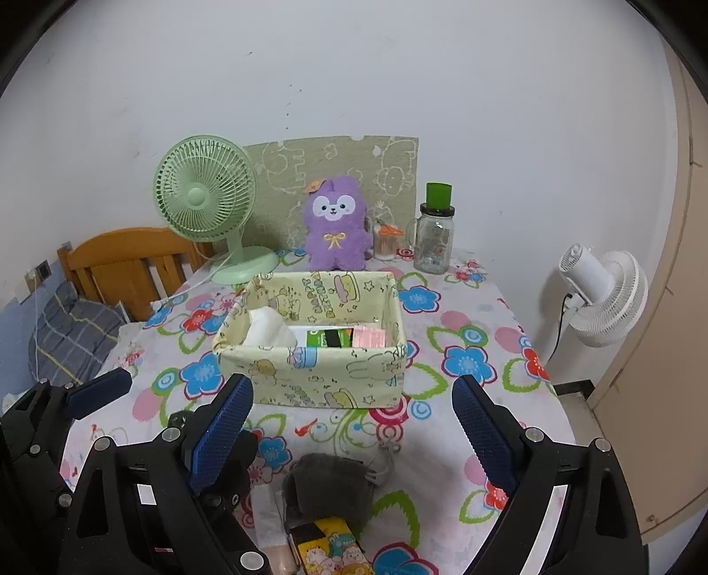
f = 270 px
**Question:** Please compute the straight-line distance between point (196, 189) and point (490, 412). I need it in cm.
**Answer:** 50.8

**Question:** Which sits further from the lens, point (225, 104) or point (360, 530)?
**Answer:** point (225, 104)

**Question:** Say whether point (391, 299) is located less than 54 centimetres from the camera that shot this. Reply YES or NO.
**Answer:** YES

**Question:** Point (324, 416) and point (196, 189): which is further from the camera?
**Answer:** point (196, 189)

**Question:** Quick sanity check: point (345, 193) more than 40 centimetres out from the camera? Reply YES or NO.
**Answer:** YES

**Question:** Find the distance between point (490, 412) and the camera. I need it in cm.
**Answer:** 7.8

